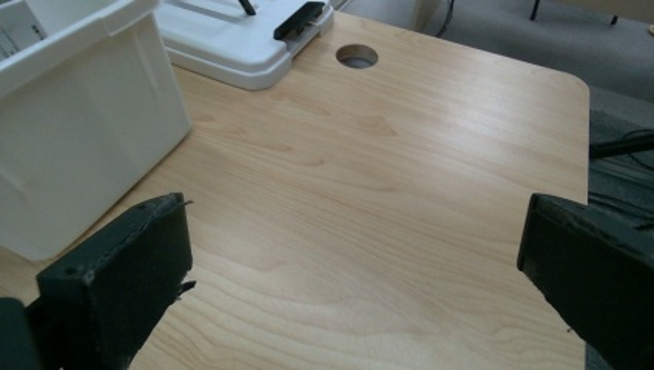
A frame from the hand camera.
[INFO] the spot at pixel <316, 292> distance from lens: 22.7 centimetres
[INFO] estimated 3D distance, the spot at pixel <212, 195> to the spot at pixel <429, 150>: 19.4 centimetres
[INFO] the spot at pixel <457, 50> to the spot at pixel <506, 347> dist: 33.3 centimetres
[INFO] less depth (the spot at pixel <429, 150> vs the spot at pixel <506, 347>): the spot at pixel <506, 347>
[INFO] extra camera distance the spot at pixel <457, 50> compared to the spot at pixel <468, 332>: 19.0 centimetres
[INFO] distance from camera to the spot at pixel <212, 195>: 27.1 centimetres
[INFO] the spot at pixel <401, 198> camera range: 27.5 centimetres
